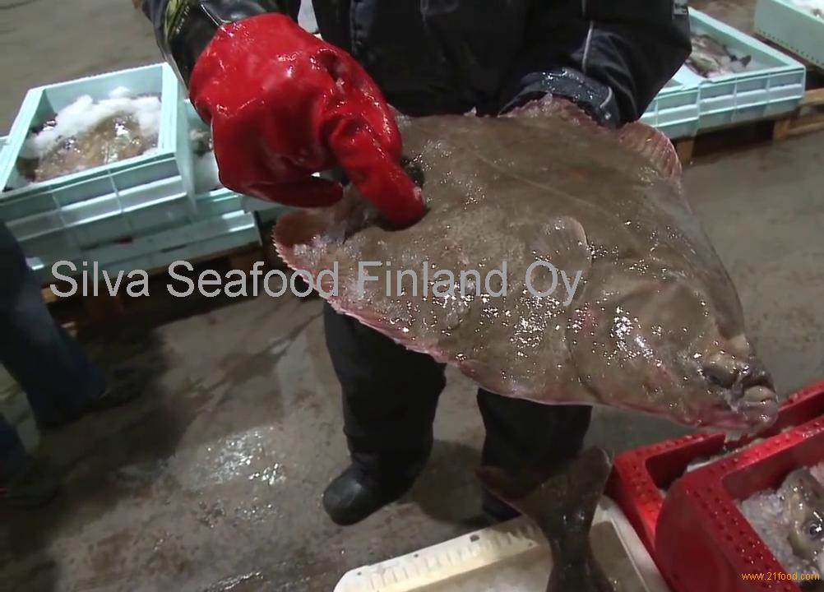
How broad is the stacked plastic crate at x=747, y=85?
A: 0.3 metres
B: 0.6 metres
C: 0.2 metres
D: 0.4 metres
D
What is the true 3D distance from the green plastic crate at x=159, y=246 to the black rubber boot at x=104, y=401?
A: 0.4 metres
B: 0.8 metres
C: 0.2 metres
A
Could you figure out which of the green plastic crate at x=159, y=246 and the stacked plastic crate at x=747, y=85 is farther away?
A: the stacked plastic crate
B: the green plastic crate
A
